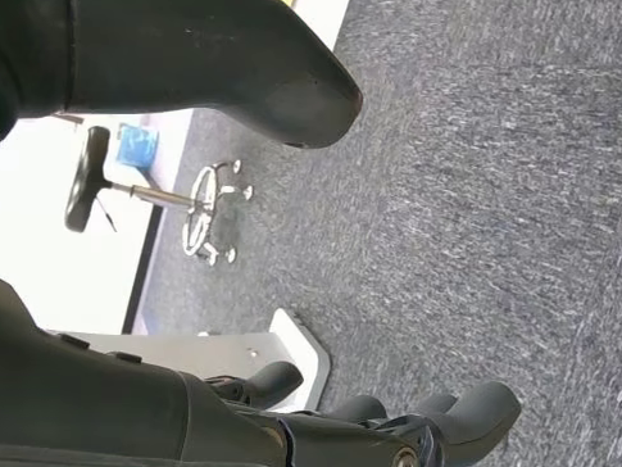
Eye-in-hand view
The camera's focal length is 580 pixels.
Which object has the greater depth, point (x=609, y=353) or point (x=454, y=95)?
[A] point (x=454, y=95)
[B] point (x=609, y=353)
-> A
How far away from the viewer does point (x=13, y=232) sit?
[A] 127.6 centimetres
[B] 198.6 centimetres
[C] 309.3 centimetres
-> B
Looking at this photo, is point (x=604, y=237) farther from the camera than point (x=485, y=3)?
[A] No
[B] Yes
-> A
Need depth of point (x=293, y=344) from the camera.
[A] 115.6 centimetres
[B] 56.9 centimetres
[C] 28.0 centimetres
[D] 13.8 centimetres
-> A
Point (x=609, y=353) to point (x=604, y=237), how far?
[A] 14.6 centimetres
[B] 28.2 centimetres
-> A
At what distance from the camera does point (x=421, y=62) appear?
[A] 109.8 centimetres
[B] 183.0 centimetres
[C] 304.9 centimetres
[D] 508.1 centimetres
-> A
